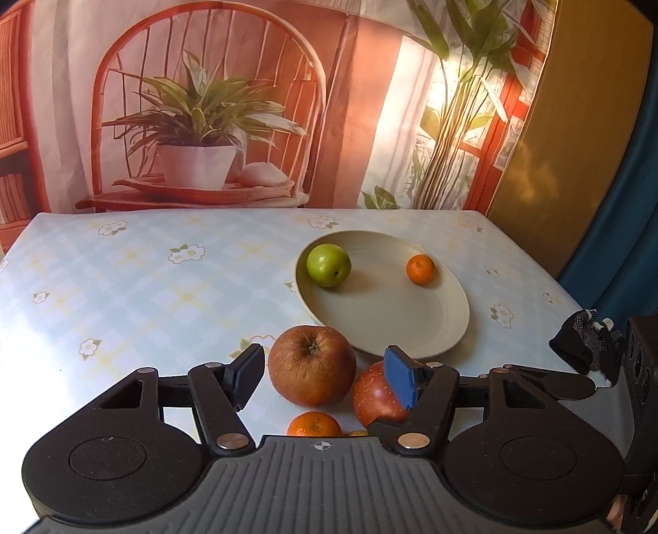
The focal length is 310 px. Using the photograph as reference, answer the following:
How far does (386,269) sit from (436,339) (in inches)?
4.48

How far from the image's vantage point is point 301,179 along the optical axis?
0.55 meters

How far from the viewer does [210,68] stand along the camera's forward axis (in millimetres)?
371

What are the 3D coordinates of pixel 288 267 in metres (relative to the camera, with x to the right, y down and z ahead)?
(-0.039, -0.012, 0.354)

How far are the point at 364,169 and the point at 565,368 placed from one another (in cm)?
50.2

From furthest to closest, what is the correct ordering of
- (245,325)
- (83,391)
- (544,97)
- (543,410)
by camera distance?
(544,97) > (245,325) > (83,391) > (543,410)

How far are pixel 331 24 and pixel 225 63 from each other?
0.585ft

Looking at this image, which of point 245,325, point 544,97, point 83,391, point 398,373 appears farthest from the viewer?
point 544,97

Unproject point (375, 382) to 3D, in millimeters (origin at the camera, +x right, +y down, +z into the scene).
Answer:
(36, 70, 195)

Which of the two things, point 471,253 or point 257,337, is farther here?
point 471,253

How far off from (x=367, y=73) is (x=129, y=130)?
0.42 metres

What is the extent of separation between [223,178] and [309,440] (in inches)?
20.34

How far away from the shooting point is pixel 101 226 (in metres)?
0.35

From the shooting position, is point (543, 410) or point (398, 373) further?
point (398, 373)

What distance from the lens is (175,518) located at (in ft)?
0.12

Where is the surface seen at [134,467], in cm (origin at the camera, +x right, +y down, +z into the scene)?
(-3.8, 3.9, 4.5)

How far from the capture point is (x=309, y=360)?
0.20m

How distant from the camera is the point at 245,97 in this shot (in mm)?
418

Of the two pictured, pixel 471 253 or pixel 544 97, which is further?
pixel 544 97

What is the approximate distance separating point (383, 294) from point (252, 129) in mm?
344

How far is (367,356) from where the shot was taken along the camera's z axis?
0.27m

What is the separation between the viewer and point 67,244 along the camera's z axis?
308 mm

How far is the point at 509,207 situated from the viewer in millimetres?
699
